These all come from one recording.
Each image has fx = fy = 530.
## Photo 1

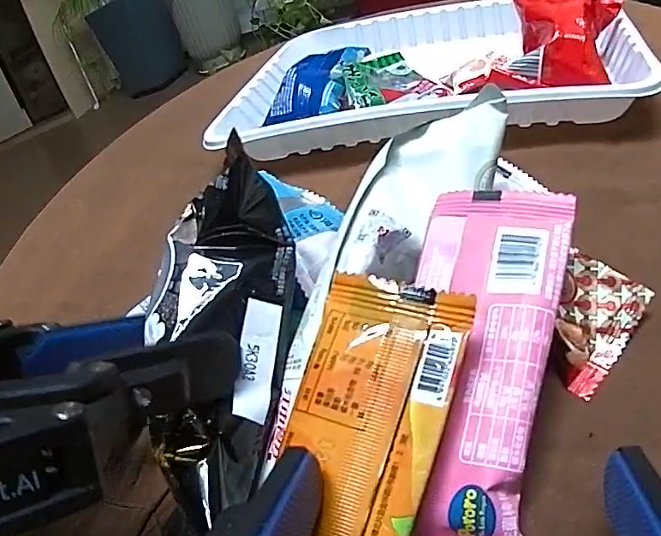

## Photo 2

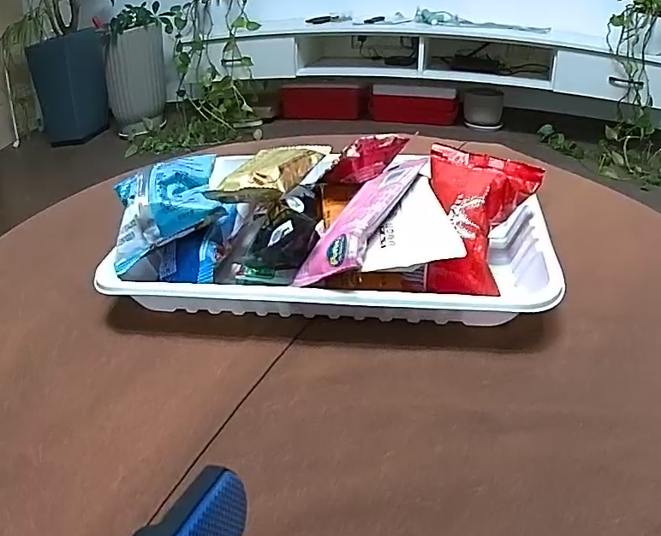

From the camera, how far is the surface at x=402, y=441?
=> 22.5 centimetres
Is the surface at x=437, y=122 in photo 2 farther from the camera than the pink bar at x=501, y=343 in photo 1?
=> Yes
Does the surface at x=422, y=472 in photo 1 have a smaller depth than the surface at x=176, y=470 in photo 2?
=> Yes
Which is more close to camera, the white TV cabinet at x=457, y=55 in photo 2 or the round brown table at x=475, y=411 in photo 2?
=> The round brown table
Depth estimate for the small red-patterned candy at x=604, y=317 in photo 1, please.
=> 16.4 centimetres
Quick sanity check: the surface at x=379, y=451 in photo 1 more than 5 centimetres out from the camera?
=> Yes
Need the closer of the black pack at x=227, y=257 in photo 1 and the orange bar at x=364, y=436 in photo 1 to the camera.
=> The orange bar
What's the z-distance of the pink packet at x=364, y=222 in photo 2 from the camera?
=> 29.7 centimetres
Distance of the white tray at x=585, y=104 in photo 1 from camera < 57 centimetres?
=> Yes
